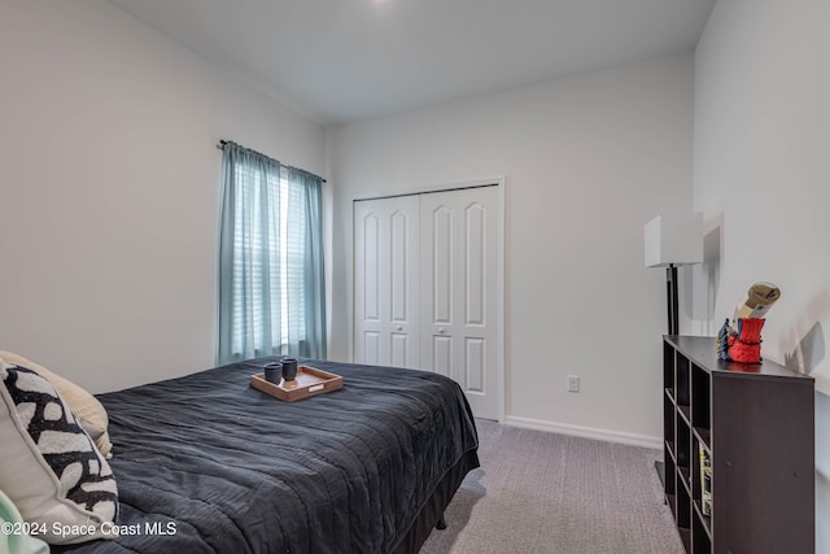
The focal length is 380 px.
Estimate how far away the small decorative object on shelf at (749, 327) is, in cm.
133.5
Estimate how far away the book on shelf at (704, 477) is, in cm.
143.8
